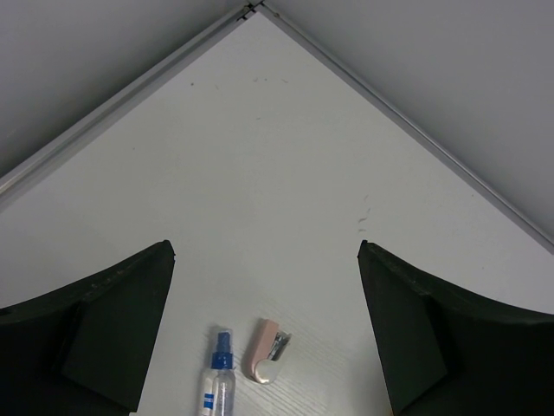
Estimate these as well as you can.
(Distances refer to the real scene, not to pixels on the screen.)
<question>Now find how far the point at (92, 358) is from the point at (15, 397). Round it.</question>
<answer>2 cm</answer>
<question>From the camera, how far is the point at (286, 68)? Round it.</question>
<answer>57 cm</answer>
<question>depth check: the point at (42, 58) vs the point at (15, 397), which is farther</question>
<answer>the point at (42, 58)</answer>
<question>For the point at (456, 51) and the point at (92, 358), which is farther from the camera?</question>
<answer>the point at (456, 51)</answer>
